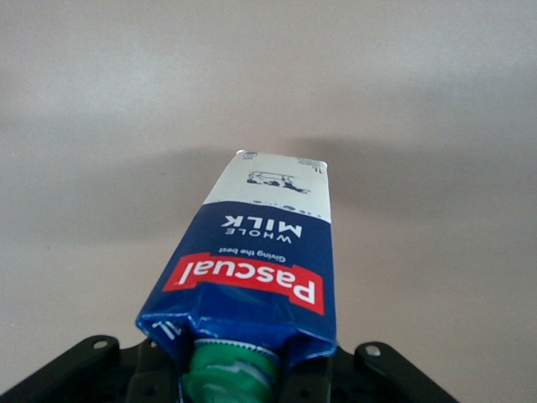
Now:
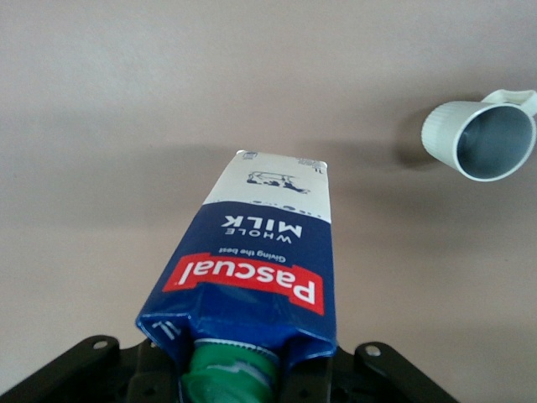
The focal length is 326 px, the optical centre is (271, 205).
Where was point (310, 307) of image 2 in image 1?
on the gripper
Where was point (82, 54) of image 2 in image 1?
[120, 121]
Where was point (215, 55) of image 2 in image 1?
[263, 115]
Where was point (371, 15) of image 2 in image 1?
[431, 66]
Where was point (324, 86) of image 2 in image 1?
[381, 140]
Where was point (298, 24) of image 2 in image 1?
[353, 79]
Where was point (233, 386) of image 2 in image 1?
moved
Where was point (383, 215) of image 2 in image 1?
[443, 267]
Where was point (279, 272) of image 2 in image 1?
moved
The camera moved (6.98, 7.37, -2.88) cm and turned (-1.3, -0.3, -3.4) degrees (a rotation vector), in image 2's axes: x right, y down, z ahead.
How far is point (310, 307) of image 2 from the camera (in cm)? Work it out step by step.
Match in image 1: it moves with the camera, so can't triangulate
Estimated depth ≈ 10.9 cm
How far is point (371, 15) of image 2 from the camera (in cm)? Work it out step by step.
Match in image 1: (431, 66)
Lens distortion: small
Corrected for the turn = (431, 66) rotated by (1.3, 0.3, 3.4) degrees = (443, 67)
Shift in x = 443 - 371 = 72 px
Pixels from centre = 443 - 271 = 172 px
Depth = (focal length · move right - pixels from centre · move ahead) / shift = (326 · 6.98 - 172 · (-2.88)) / 72 = (2275.48 - (-495.36)) / 72 = 2770.84 / 72 = 38.5 cm
